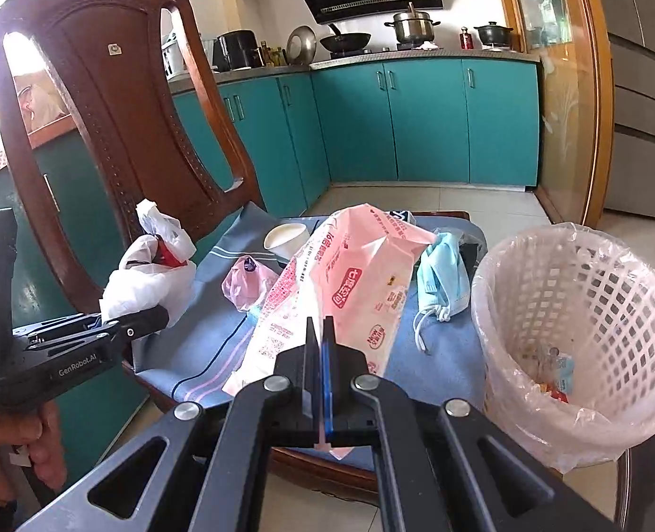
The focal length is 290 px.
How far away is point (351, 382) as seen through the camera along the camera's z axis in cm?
8.2

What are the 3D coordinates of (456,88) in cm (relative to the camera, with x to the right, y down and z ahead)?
(66.4, -89.0, 117.6)

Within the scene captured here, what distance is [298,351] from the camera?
0.099 metres

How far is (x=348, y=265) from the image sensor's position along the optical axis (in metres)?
0.134

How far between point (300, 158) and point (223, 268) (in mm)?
1085

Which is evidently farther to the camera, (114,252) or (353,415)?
(114,252)

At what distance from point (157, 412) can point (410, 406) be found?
34.15 inches

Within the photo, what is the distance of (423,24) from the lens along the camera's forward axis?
116.2 centimetres

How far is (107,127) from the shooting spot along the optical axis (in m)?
0.277

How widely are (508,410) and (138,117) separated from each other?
0.559m

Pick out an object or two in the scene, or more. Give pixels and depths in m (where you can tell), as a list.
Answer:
- light blue face mask (444, 276): 0.270 m
- small pink bag (247, 283): 0.326 m
- white paper cup (285, 236): 0.324 m
- white lattice waste basket (581, 319)
- pink printed package (340, 286): 0.130 m

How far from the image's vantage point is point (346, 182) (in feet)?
5.724

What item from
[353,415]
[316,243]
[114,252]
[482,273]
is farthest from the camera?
[114,252]

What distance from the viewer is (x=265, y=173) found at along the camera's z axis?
1.148 m

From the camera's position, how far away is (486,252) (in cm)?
37.5

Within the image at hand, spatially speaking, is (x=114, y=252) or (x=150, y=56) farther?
(x=114, y=252)

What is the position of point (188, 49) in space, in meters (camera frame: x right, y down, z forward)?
(-0.258, -0.398, 0.384)

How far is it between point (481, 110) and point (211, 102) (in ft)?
4.434
